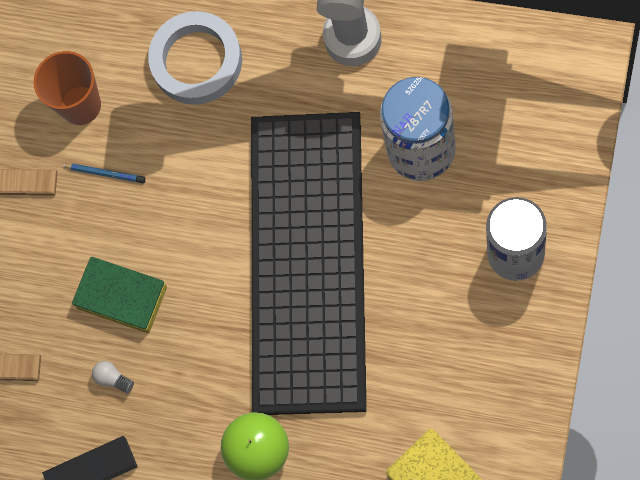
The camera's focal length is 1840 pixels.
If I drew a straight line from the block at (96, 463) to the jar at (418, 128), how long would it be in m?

0.53 m

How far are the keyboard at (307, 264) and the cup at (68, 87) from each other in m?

0.37 m

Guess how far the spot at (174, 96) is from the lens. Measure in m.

2.20 m

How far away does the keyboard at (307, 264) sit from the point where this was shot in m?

2.13 m

